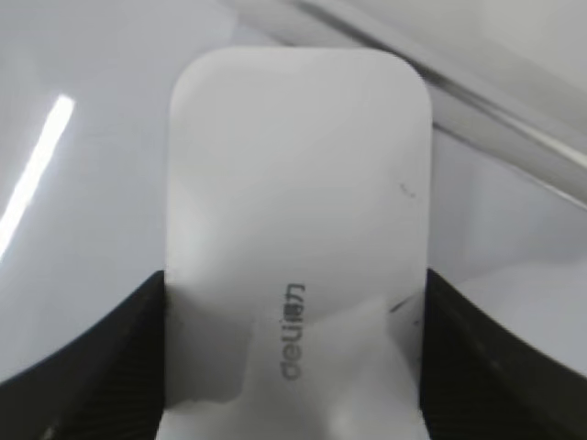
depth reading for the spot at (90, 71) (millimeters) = 141
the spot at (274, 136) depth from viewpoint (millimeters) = 101
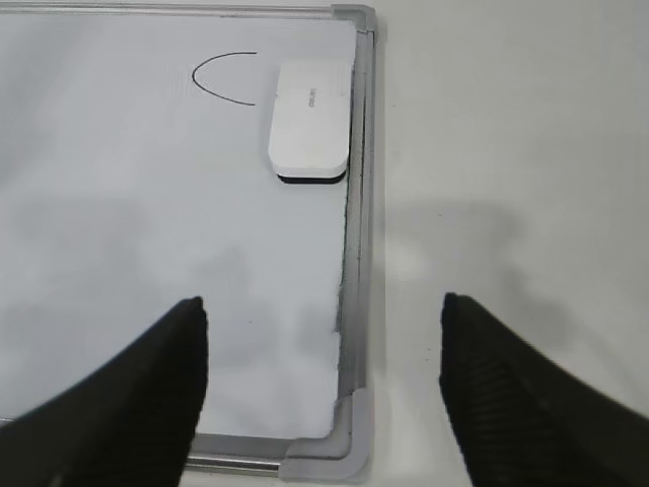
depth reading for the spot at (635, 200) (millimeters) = 395
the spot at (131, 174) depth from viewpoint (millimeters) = 410
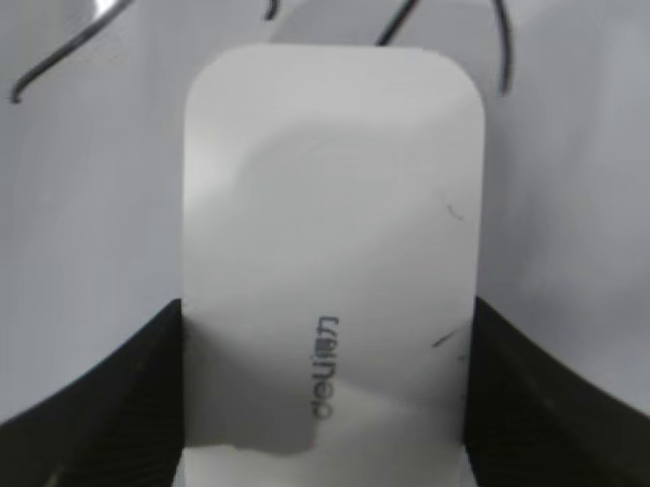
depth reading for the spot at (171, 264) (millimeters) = 155
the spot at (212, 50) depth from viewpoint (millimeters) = 141
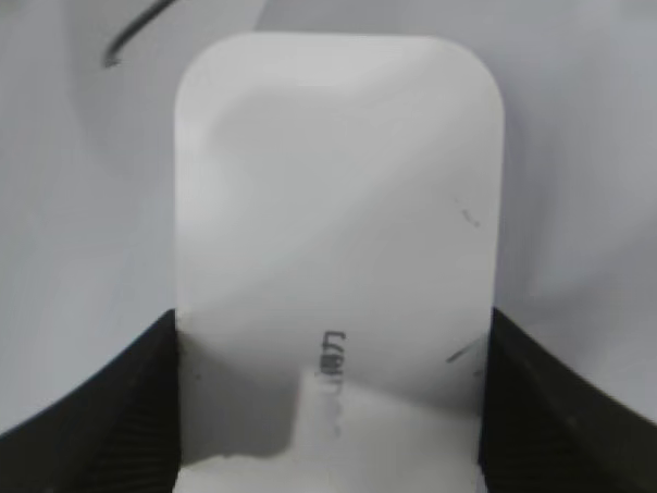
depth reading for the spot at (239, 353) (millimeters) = 104
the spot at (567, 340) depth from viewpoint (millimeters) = 143
